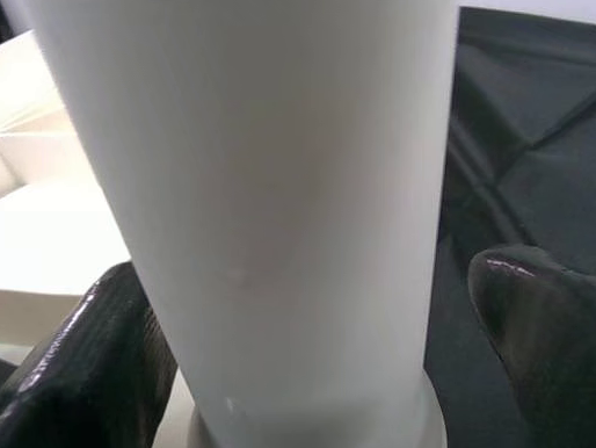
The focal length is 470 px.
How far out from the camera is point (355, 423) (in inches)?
2.45

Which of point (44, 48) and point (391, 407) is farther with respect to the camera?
point (391, 407)

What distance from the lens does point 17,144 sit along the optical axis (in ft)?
1.164

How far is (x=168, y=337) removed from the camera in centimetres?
6.1

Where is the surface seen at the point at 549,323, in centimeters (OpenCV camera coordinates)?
(3.9, 1.6, 7.2)

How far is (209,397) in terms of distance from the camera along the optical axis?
6.3cm

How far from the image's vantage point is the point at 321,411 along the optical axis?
0.059 m

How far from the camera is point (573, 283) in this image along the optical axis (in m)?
0.072

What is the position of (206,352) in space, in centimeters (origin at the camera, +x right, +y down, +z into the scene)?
(-1.1, 1.6, 5.7)

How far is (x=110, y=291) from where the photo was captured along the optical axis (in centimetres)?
6.9

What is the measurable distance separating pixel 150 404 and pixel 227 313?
27mm

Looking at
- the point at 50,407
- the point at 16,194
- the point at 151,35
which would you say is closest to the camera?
the point at 151,35

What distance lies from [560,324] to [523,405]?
2.1cm

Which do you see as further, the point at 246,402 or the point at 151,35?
the point at 246,402

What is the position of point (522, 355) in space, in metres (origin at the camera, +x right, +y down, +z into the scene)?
(0.039, 0.023, 0.080)

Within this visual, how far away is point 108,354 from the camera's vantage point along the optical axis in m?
0.061

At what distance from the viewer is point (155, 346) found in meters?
0.070

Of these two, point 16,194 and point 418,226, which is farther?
point 16,194

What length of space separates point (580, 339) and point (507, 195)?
0.294 meters

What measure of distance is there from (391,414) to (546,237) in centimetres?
27.3

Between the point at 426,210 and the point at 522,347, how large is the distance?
0.042 metres

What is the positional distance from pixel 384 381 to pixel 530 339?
0.032 metres

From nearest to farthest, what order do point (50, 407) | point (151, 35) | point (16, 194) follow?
point (151, 35) → point (50, 407) → point (16, 194)
